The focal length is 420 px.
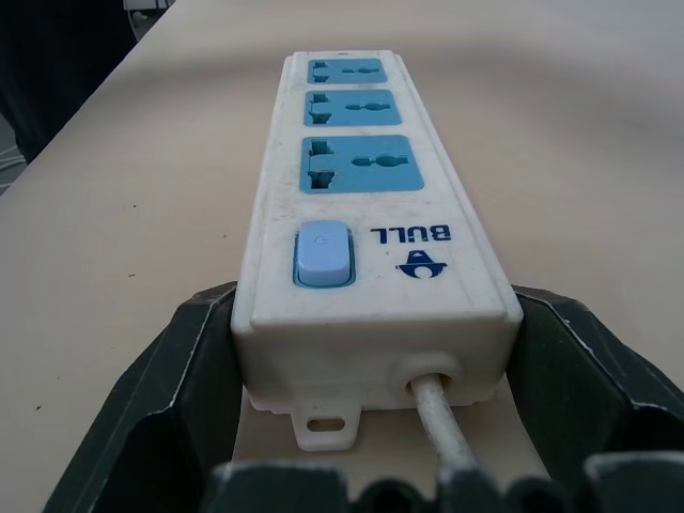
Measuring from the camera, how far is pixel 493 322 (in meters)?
0.08

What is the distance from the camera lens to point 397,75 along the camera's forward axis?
0.18 meters

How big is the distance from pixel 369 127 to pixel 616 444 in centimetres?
10.8

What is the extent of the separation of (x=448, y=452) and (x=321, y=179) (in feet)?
0.25

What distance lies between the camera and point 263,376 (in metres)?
0.08

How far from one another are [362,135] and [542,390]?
90 mm

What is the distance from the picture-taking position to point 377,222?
0.10 m

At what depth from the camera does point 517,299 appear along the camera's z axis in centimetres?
8.1

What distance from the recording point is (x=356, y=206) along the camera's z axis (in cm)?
10.2

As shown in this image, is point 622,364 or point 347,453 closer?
point 622,364

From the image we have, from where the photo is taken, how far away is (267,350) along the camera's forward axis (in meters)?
0.08

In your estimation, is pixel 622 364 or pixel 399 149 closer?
pixel 622 364

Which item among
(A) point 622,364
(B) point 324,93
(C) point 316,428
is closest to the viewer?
(A) point 622,364

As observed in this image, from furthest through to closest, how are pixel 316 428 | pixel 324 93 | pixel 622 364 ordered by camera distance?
1. pixel 324 93
2. pixel 316 428
3. pixel 622 364

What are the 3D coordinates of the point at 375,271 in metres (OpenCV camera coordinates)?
(0.008, 0.003, 0.084)

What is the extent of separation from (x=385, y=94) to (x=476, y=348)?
0.366ft

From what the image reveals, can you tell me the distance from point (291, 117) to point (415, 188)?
6.2cm

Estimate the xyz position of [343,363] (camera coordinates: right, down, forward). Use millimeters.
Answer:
(1, 21, 82)

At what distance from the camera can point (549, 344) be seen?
0.07 metres

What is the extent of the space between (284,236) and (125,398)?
4.6 centimetres

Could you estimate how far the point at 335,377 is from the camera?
0.276ft

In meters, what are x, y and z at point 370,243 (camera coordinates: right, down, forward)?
(0.007, -0.003, 0.091)
